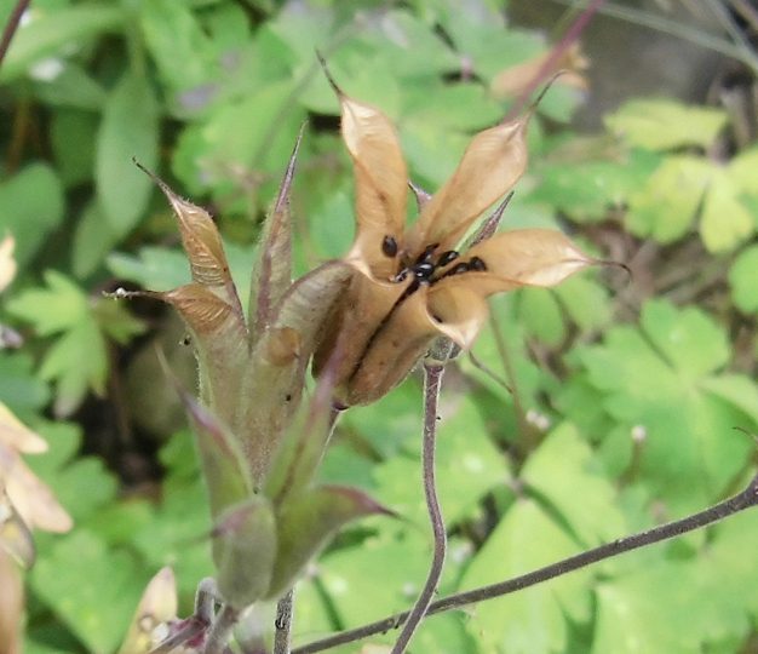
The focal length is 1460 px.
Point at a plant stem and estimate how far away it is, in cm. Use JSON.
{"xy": [431, 502], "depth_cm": 11.2}
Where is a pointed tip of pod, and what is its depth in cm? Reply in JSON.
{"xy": [328, 74], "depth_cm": 11.2}
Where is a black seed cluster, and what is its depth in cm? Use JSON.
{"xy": [430, 265], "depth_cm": 11.1}
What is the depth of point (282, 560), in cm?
9.5
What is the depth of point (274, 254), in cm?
10.8
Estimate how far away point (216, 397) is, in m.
0.109
